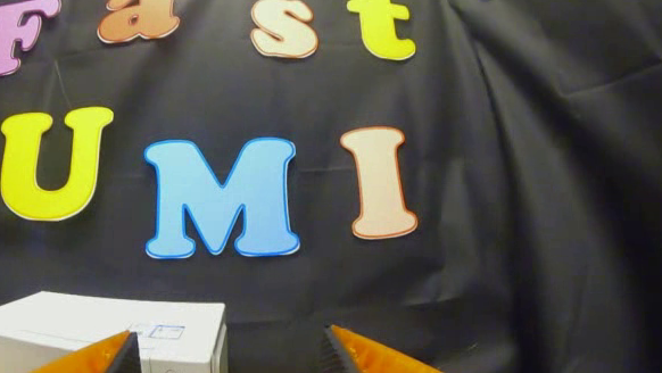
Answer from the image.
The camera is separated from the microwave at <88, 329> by 41.9 centimetres.
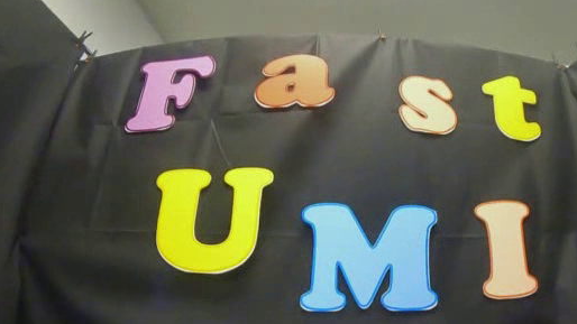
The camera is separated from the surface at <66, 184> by 97.4 centimetres.
